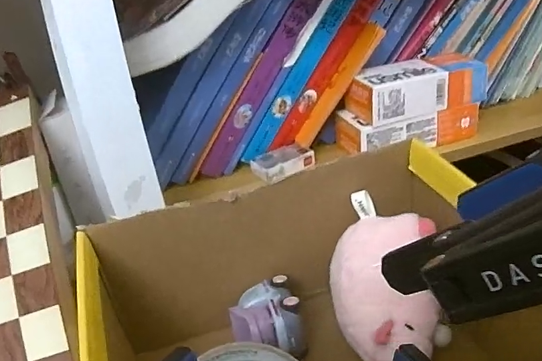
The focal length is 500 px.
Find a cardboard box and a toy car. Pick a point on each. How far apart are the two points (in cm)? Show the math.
Cardboard box: at (189, 256), depth ≈ 32.4 cm
Toy car: at (272, 316), depth ≈ 31.6 cm
Offset in the image plane ≈ 6.7 cm
Depth offset = 32.4 − 31.6 = 0.8 cm
Straight-line distance = √(offset in the image plane² + depth offset²) = √(6.7² + 0.8²) = 6.7 cm
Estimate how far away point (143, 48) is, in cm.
34.6
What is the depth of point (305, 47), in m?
0.443
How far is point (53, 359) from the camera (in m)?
0.276
